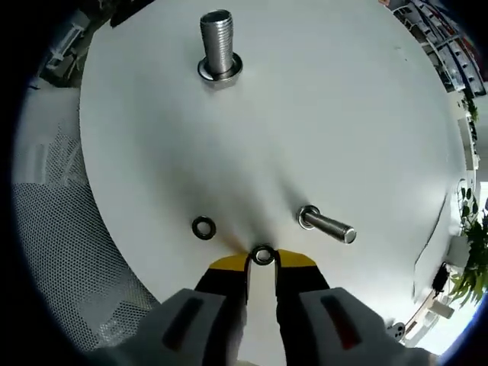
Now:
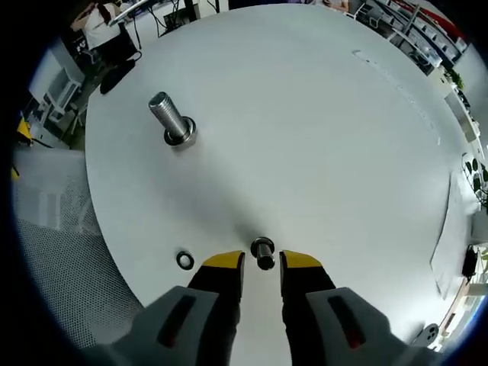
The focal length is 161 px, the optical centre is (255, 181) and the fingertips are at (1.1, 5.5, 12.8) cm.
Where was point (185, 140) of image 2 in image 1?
[224, 79]
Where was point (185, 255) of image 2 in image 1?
[205, 222]
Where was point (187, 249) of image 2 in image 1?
[206, 215]
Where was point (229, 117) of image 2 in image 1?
[276, 68]
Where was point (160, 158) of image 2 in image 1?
[186, 97]
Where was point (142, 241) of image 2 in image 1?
[146, 201]
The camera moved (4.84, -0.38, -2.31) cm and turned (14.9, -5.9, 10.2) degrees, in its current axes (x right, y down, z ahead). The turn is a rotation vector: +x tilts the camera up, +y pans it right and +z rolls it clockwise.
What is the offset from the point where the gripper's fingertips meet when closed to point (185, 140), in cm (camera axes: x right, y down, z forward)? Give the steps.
Same point in image 1: (224, 79)
Lens distortion: noticeable, but triangulation still works here
Corrected for the turn = (224, 79) rotated by (-14.9, 5.9, -10.2) degrees = (232, 136)
Shift in x = 232 - 185 = 47 px
Pixels from centre = 232 - 255 = -23 px
Depth = (focal length * move right - pixels from centre * move ahead) / shift = (161 * 4.84 - (-23) * (-2.31)) / 47 = (779.24 - 53.13) / 47 = 726.11 / 47 = 15.4 cm
Right of the camera: about -7.4 cm
Down from the camera: about -4.3 cm
Offset = (right, down, depth) - fingertips = (-7.4, -4.3, 15.4) - (1.1, 5.5, 12.8) = (-8.5, -9.8, 2.6) cm
If I closed now, would that point be between the fingertips? no
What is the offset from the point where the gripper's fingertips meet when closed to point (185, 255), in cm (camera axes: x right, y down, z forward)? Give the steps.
Same point in image 1: (205, 222)
Lens distortion: too large to triangulate
Depth: about 13.2 cm
Right of the camera: about -6.7 cm
Down from the camera: about 7.1 cm
Offset = (right, down, depth) - fingertips = (-6.7, 7.1, 13.2) - (1.1, 5.5, 12.8) = (-7.8, 1.6, 0.4) cm
If I closed now, would that point be between the fingertips? no
